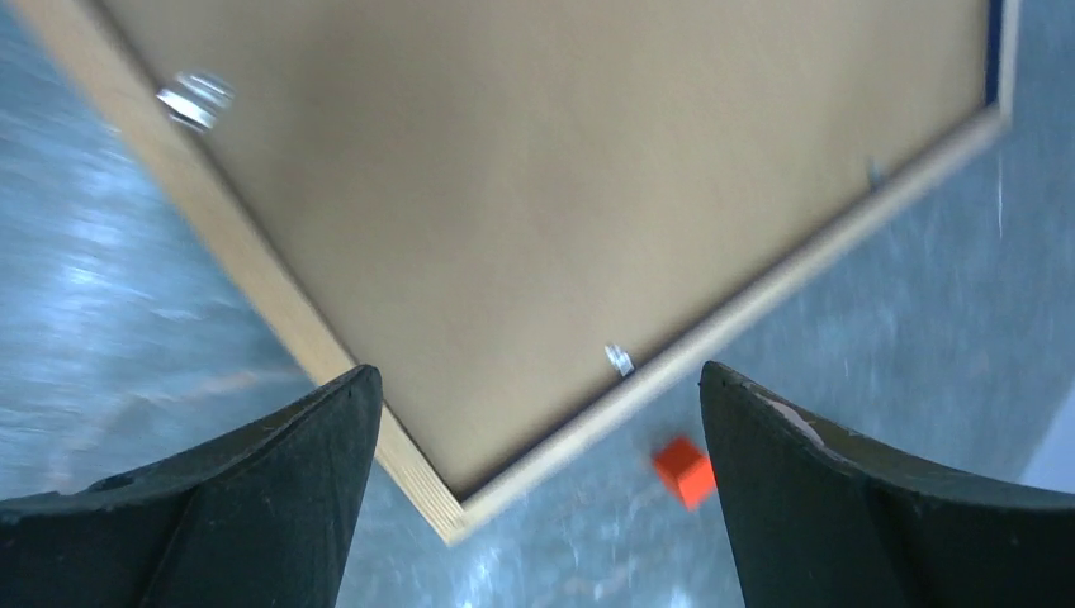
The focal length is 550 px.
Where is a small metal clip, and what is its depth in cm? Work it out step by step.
Location: (195, 98)
Endpoints: (176, 119), (218, 77)
Span in the image = √((218 - 176)² + (119 - 77)²) = 59 px
Actual span ≈ 1.9 cm
Distance = focal length · actual span / span in the image = 550 · 1.9 / 59 = 17.7 cm
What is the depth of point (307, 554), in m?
0.101
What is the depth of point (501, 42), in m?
0.208
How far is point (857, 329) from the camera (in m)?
0.388
